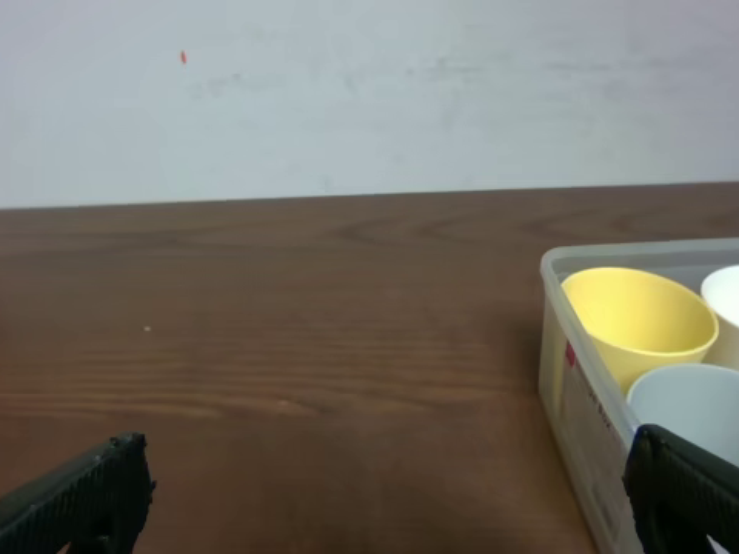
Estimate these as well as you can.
tool tip to the yellow cup (centimeters): 24
forward distance from the fingertips along the gripper's axis to the container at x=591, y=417 (centimeters): 10
the container left-right offset relative to the gripper (centimeters; positive means right): +9
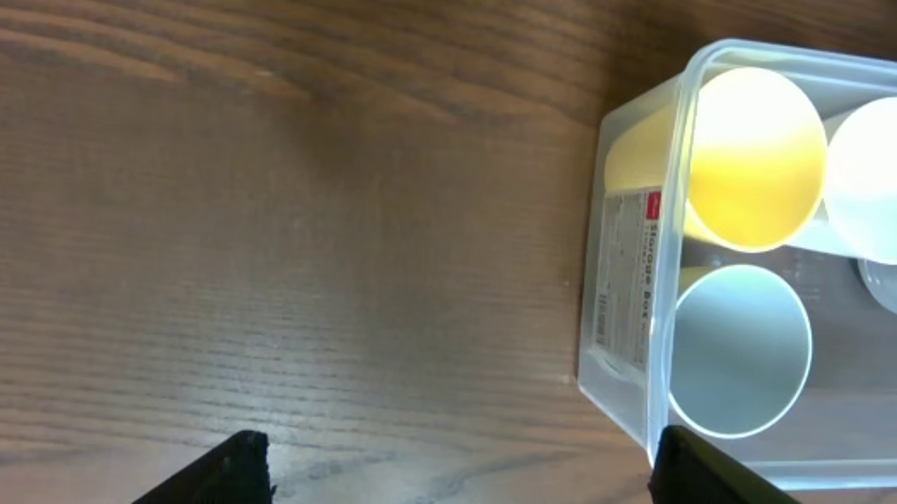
tool tip to the yellow cup at x=759, y=134 (centimeters): 23
forward distance from the fingertips along the gripper's axis to the container at x=884, y=424 (centimeters): 21
the container at x=884, y=424 left-right offset relative to the gripper (centimeters; use signs: + is right): +28
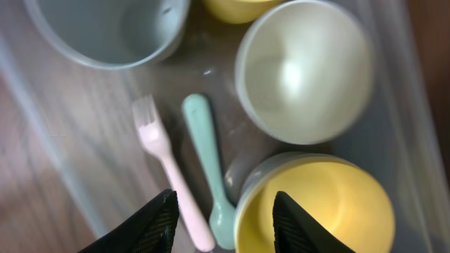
tool tip to the fork (centimeters): 13
forward distance from the fingertips along the gripper's axis to the spoon (centimeters): 12
